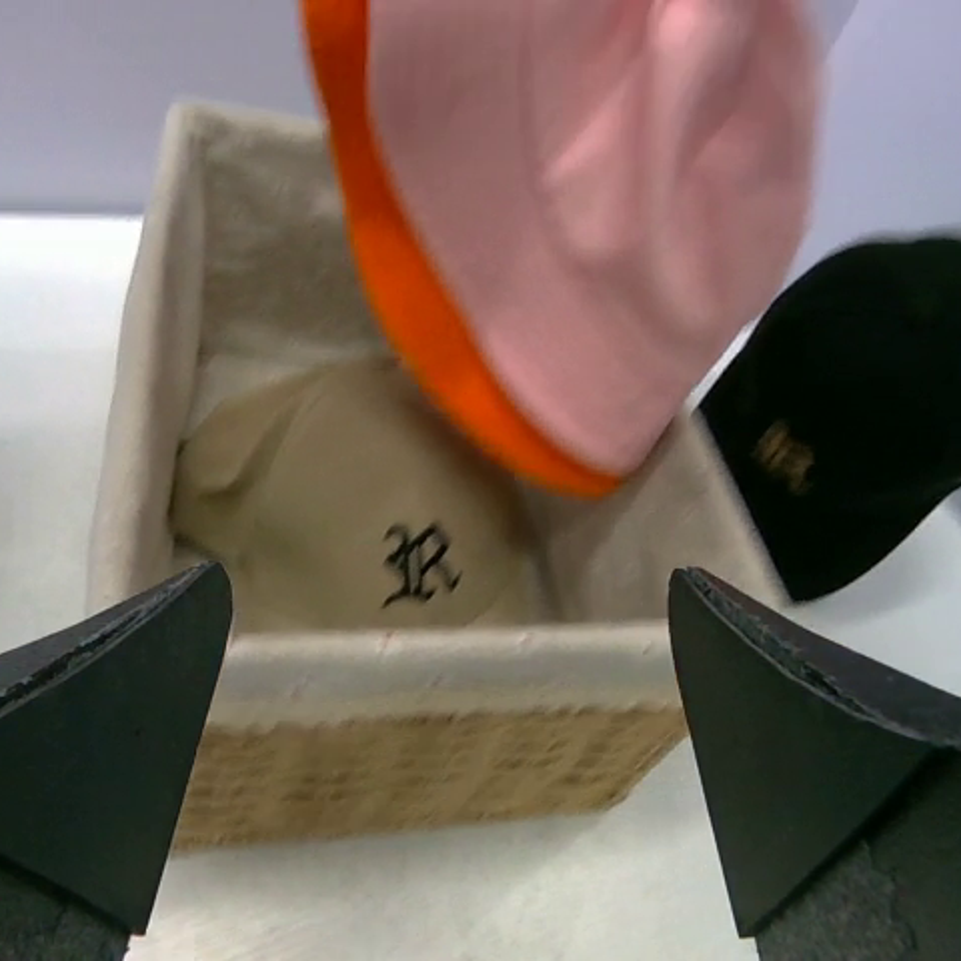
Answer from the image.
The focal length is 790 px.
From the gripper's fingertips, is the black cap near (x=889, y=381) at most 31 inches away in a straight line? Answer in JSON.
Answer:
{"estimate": true}
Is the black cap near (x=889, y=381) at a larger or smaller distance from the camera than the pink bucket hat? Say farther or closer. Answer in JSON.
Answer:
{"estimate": "farther"}
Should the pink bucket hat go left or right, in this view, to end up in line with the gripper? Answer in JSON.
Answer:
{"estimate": "left"}
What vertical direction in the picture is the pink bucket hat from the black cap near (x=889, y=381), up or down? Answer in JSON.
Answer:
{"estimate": "up"}
